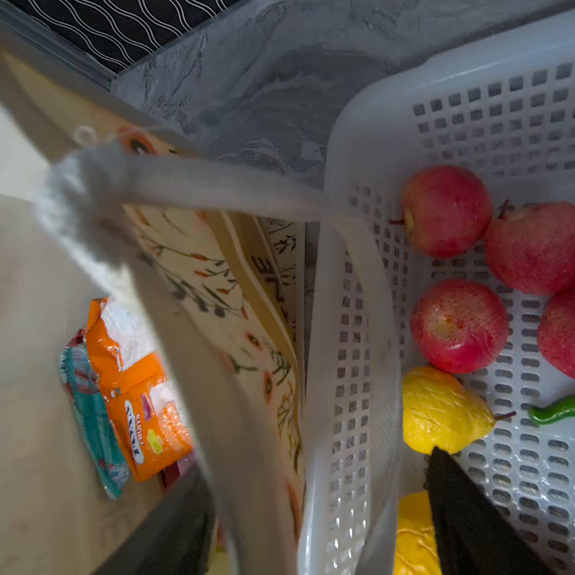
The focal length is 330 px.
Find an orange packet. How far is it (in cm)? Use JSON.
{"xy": [139, 393], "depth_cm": 22.4}
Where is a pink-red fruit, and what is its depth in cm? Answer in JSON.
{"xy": [460, 314], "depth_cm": 20.0}
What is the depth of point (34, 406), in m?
0.23
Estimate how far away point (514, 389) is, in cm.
22.8
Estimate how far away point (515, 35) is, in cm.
16.4
